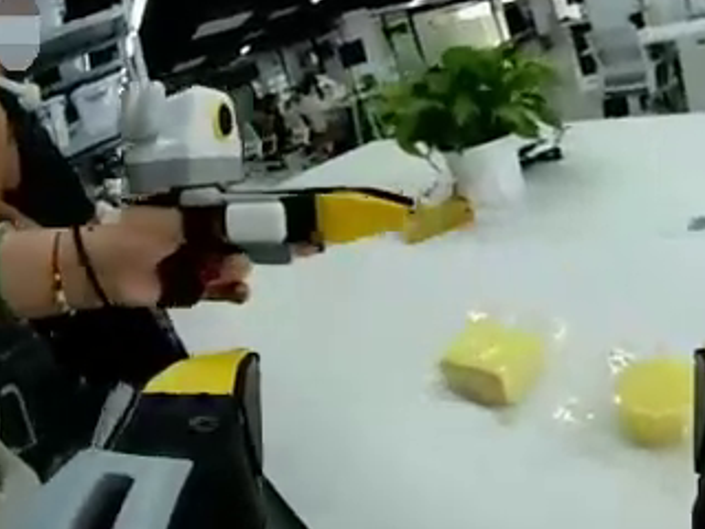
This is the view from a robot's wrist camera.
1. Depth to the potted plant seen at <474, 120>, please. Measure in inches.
Approximately 32.0 inches
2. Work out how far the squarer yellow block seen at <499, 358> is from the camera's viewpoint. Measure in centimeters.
Approximately 43.3 centimeters
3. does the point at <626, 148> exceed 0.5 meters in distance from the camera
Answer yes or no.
Yes
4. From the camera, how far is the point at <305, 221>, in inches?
Approximately 9.9 inches
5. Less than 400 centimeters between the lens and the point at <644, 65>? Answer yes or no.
Yes
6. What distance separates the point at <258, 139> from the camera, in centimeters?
Approximately 583.7 centimeters
